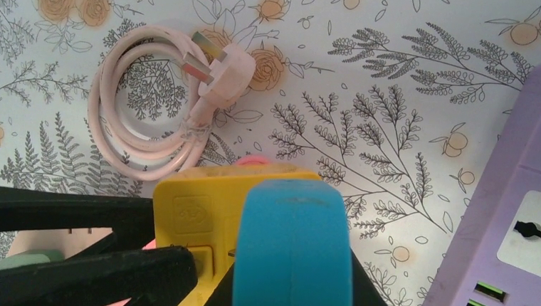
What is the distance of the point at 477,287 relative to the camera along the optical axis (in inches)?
5.41

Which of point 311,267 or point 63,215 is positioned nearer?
point 311,267

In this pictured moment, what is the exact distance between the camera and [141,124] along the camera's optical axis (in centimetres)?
22.4

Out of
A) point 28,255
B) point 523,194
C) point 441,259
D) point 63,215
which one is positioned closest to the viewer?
point 63,215

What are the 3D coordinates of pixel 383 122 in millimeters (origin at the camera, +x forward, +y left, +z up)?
(175, -64, 18)

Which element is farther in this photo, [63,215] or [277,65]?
[277,65]

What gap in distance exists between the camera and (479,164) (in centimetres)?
16.1

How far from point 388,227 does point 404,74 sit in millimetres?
87

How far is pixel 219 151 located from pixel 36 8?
0.202 m

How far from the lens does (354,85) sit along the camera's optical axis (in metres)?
0.179

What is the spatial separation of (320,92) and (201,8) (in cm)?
10.0

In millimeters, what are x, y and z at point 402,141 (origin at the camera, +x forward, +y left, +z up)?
(172, -74, 7)

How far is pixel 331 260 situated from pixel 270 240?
0.013m

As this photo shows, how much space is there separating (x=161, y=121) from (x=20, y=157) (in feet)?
0.482

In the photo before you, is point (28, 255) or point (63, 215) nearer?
point (63, 215)

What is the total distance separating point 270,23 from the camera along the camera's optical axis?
194 mm

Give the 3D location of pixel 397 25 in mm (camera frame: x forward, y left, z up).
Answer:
(172, -71, 71)

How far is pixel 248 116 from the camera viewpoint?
0.199 m

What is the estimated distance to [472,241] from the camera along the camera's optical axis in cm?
14.2

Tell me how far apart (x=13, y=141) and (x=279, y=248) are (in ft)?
0.996

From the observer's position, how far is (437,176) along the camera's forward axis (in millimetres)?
167

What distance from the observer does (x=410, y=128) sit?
170 mm

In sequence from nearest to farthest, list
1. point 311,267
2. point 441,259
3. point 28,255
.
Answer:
1. point 311,267
2. point 441,259
3. point 28,255
